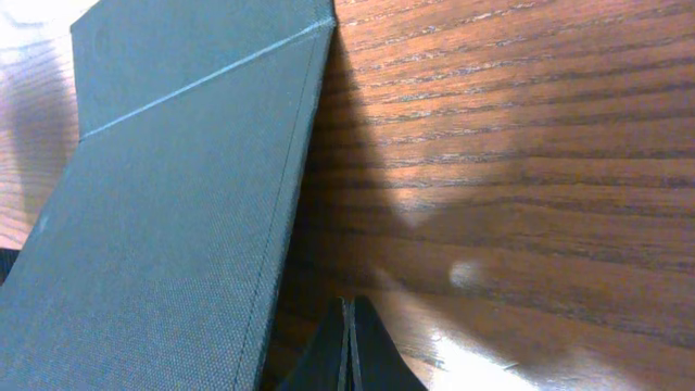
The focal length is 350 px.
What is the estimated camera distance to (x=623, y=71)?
0.080 m

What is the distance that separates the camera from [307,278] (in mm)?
132

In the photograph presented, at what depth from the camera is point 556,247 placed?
0.088 metres

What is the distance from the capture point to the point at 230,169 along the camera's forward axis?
0.112 meters

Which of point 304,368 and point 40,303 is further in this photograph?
point 40,303

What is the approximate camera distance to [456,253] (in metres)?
0.102

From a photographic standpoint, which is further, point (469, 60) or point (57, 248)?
point (57, 248)

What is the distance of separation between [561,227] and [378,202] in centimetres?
5.2

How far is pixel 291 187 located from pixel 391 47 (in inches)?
2.22

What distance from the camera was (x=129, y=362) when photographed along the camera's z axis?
9.8cm

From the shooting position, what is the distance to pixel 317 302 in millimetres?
130

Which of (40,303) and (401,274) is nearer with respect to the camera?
(401,274)

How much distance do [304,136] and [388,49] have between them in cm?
4.1

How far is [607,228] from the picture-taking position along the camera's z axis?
0.083 metres

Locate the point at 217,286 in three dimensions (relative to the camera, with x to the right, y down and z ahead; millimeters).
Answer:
(-33, 24, 92)

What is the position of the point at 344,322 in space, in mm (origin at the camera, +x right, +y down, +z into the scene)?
(0, 29, 80)

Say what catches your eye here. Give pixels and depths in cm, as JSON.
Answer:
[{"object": "lid", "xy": [163, 206], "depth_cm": 12.7}]

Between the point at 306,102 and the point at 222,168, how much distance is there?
0.116 ft
